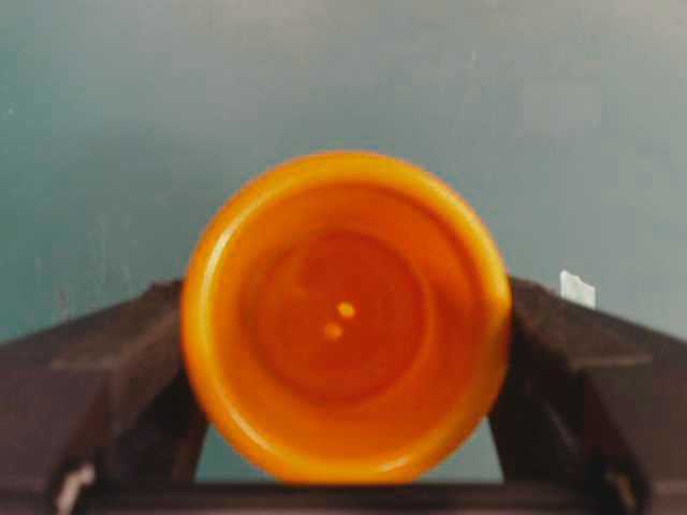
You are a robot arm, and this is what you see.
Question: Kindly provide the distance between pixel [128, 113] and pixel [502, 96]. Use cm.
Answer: Just about 13.5 cm.

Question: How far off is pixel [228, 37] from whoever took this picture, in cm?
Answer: Pixel [228, 37] sits about 24.9 cm away.

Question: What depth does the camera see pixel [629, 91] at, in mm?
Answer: It's about 243 mm away.

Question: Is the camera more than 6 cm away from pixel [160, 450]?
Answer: Yes.

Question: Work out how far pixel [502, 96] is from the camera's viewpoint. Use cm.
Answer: It's about 24.5 cm away.

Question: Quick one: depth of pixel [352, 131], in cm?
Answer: The depth is 24.5 cm.

